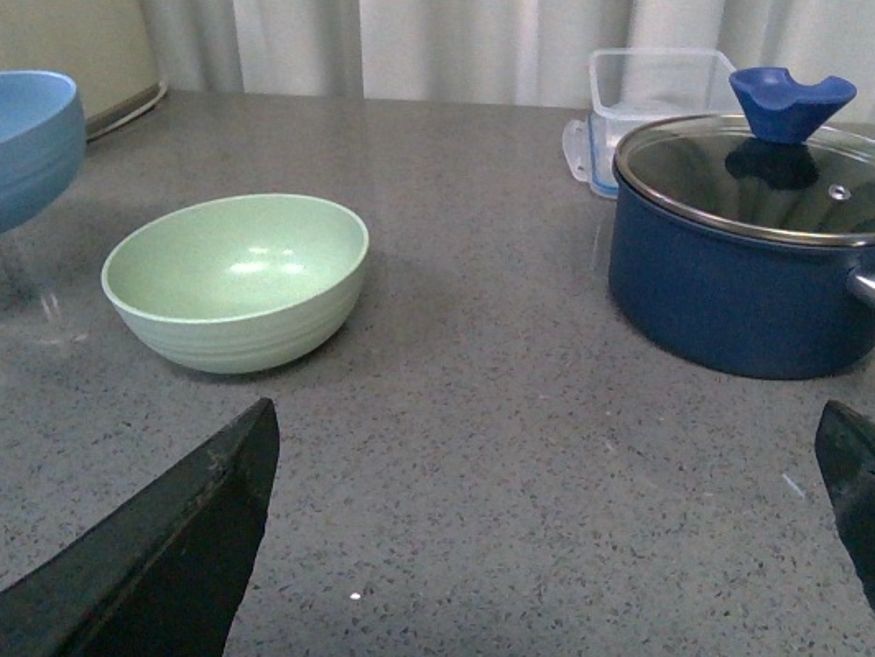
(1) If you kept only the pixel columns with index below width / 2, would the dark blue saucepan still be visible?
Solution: no
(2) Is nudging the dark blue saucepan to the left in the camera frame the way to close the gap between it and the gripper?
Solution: yes
